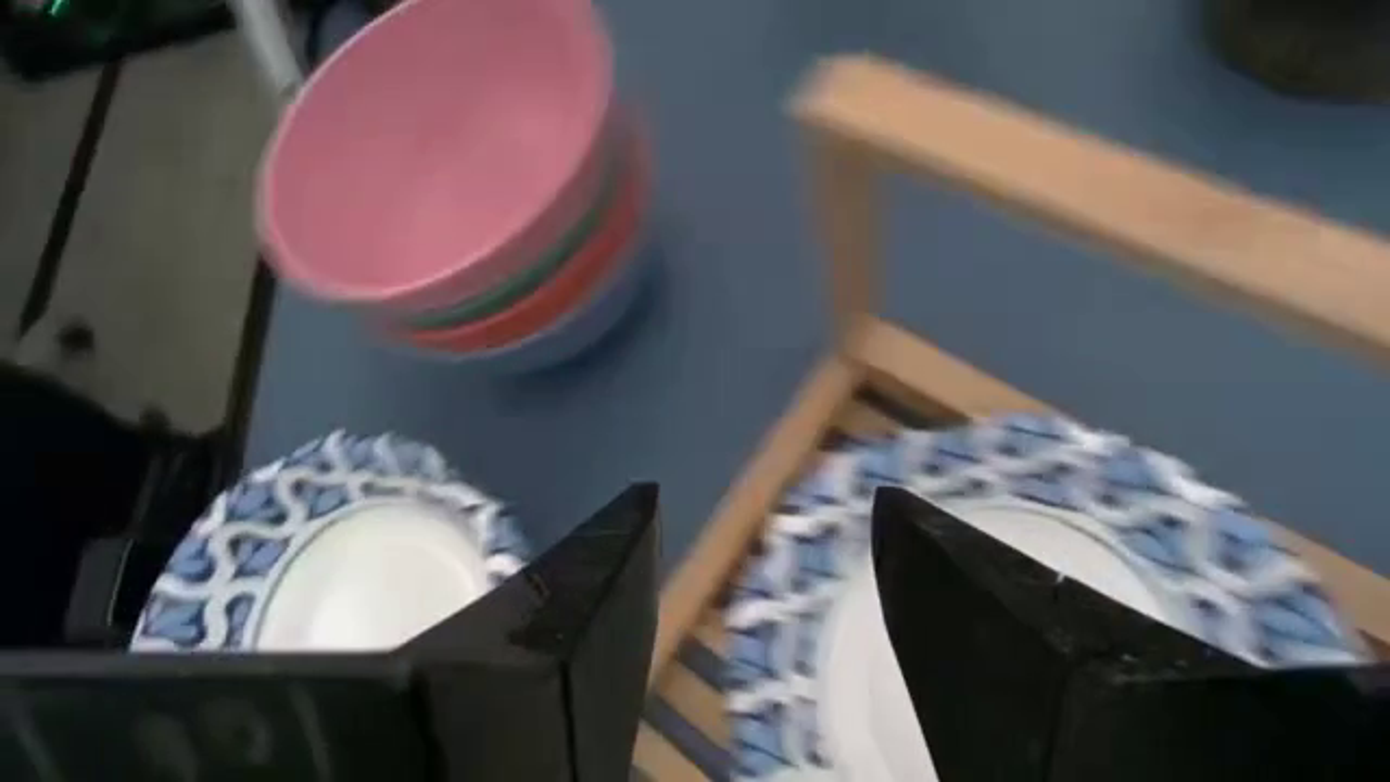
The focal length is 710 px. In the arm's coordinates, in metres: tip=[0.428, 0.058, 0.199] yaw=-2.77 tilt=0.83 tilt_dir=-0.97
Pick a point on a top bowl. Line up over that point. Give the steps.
Top bowl: at (431, 170)
Where the gripper would land: (829, 627)
Gap right in the image ~ -0.172 m
Gap up in the image ~ 0.211 m
Image right, in the arm's axes = (cos(yaw), sin(yaw)) = (cos(-2.77), sin(-2.77)) = (-0.932, -0.363)
Image up, in the arm's axes = (-sin(yaw), cos(yaw)) = (0.363, -0.932)
Move = gap right * image right + gap up * image up = -0.172 * (-0.932, -0.363) + 0.211 * (0.363, -0.932) = (0.237, -0.134) m
Target = tip + move = (0.428, 0.058) + (0.237, -0.134) = (0.665, -0.076) m
Distance to move = sqrt(0.237**2 + (-0.134)**2) = 0.272 m
Lined up to begin with (within 0.02 m)? 0.272 >= 0.02, so no
